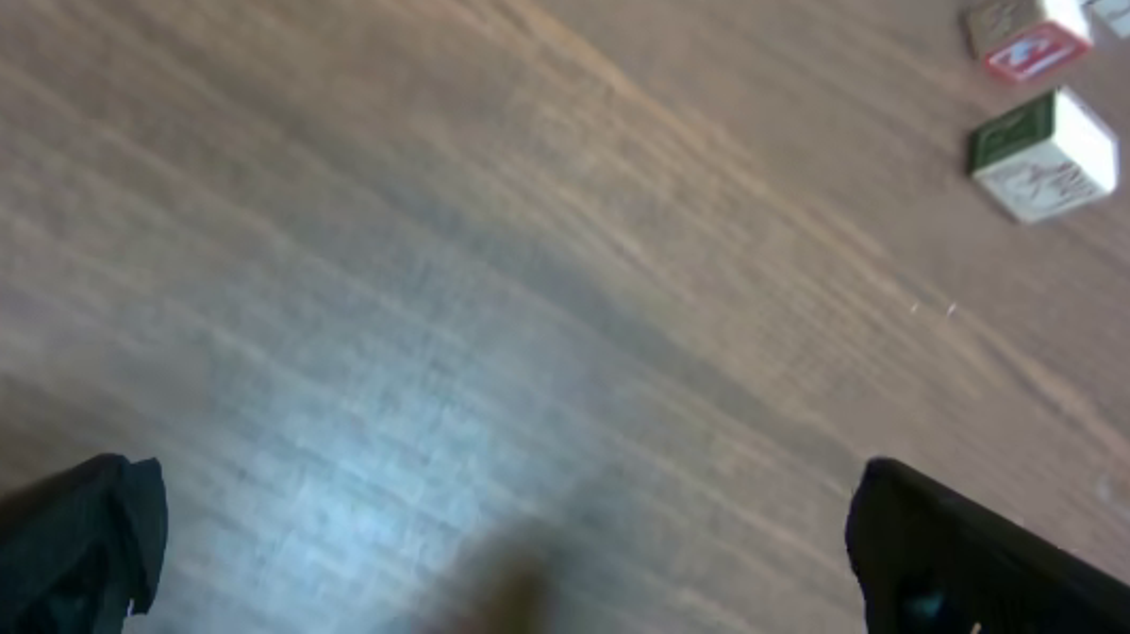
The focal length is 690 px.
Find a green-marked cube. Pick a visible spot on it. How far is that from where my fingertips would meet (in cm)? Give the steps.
Where the fingertips would meet: pixel (474, 497), depth ≈ 9.5 cm
Green-marked cube: pixel (1045, 156), depth ≈ 23.2 cm
Ahead = object depth - fingertip depth = 23.2 - 9.5 = 13.7 cm
Right of the fingertips ≈ 19.3 cm
Down from the fingertips ≈ -6.6 cm
Straight-line distance = √(ahead² + right² + down²) = √(13.7² + 19.3² + (-6.6)²) = 24.6 cm
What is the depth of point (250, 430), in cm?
11.5
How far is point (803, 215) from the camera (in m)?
0.202
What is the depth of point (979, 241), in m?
0.239
